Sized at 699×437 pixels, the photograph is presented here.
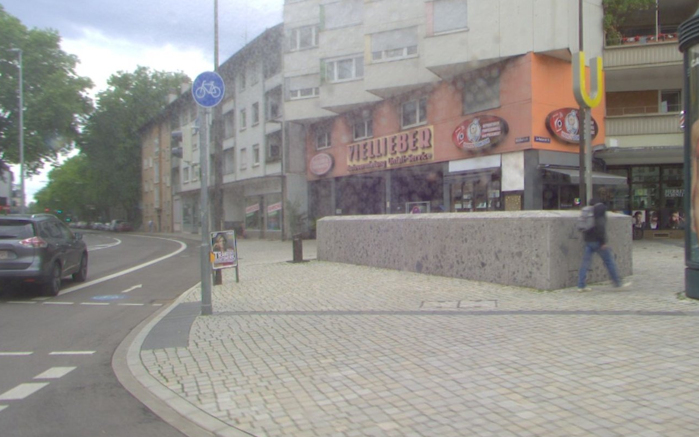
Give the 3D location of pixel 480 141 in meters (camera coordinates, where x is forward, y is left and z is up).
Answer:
(20.99, -5.19, 2.93)

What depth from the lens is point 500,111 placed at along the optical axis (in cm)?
2020

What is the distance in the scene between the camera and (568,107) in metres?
19.9

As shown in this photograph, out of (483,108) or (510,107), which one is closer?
(510,107)

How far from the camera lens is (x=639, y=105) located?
23.0 meters

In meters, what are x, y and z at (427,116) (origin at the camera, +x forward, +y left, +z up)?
(23.97, -3.51, 4.44)

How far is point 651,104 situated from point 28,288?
78.2 ft

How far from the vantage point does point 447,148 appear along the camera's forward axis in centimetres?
2285

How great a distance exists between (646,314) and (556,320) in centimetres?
140

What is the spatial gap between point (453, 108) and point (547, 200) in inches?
218

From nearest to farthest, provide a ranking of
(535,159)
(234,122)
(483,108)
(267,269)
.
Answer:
1. (267,269)
2. (535,159)
3. (483,108)
4. (234,122)

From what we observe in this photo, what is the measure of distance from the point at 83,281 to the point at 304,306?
788cm

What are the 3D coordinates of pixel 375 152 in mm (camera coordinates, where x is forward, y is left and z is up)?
(27647, -1348, 3256)

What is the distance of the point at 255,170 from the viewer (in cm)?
3859

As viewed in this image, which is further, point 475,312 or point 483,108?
point 483,108

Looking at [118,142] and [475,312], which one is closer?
[475,312]

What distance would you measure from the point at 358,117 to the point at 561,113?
12366 mm

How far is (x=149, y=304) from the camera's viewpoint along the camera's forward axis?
11.0 meters

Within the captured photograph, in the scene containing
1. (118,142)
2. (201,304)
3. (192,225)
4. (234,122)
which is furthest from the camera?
(118,142)

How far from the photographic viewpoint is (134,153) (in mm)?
81559

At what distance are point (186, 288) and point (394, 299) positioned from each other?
6.18m

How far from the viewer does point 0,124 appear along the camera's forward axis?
74.1m

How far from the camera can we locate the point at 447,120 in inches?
897
